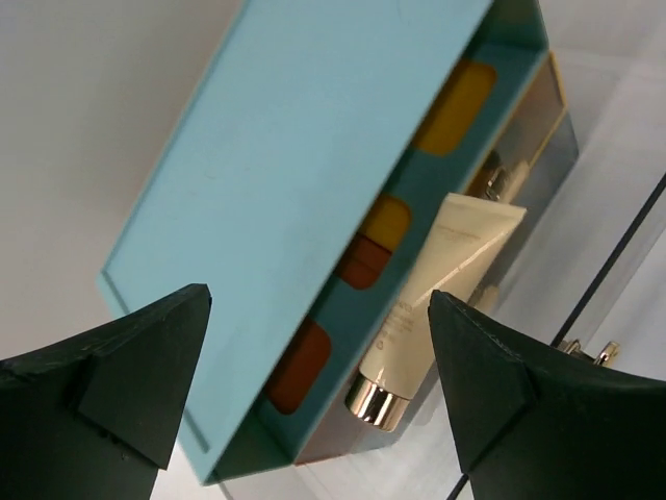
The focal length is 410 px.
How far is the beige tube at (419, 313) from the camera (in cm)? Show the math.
Real span ~ 14.2 cm
Edge pixels: (358, 416), (488, 201)
Span in pixels = sqrt((488 - 358)**2 + (416 - 201)**2) = 251 px
Distance from the camera = focal length * real span / span in pixels = 410 * 14.2 / 251 = 23.2 cm
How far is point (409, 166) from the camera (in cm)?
29.2
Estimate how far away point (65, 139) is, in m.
0.391
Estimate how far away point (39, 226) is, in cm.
41.6
